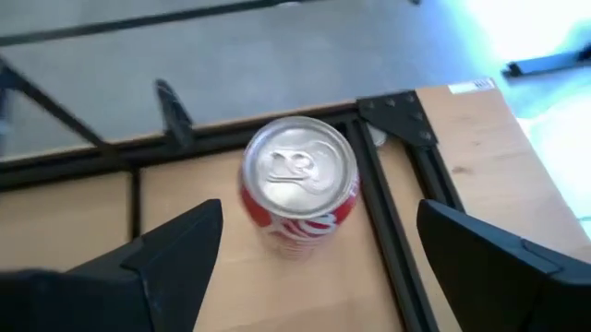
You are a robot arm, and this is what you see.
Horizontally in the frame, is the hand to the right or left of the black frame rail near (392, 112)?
left

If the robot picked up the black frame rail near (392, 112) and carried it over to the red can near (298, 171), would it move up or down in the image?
down

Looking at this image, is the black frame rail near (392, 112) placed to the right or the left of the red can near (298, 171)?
right

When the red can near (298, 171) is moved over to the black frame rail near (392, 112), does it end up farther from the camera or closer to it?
farther

